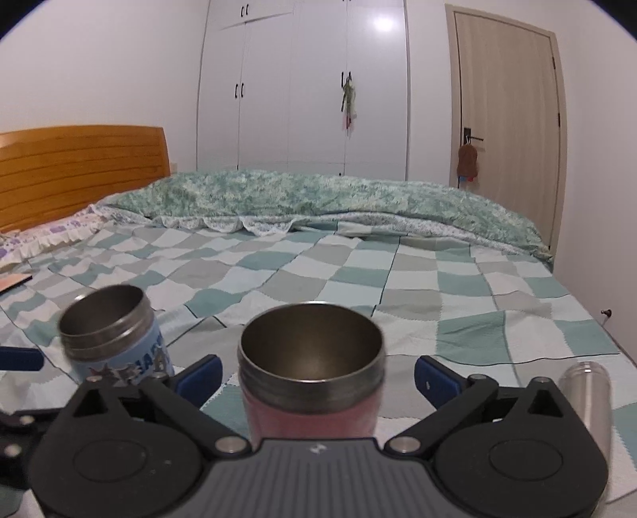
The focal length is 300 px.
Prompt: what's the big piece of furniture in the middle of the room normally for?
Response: It's a bed, normally used for sleeping on.

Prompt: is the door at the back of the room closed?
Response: Yes, the door is closed.

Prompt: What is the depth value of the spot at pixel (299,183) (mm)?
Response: 976 mm

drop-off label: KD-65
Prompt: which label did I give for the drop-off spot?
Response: KD-65

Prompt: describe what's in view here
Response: A bedroom seen past a black gripper, with metal-rimmed cups in front of a bed with a checked cover, and white cupboards and a door behind.

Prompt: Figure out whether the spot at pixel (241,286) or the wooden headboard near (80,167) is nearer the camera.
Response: the spot at pixel (241,286)

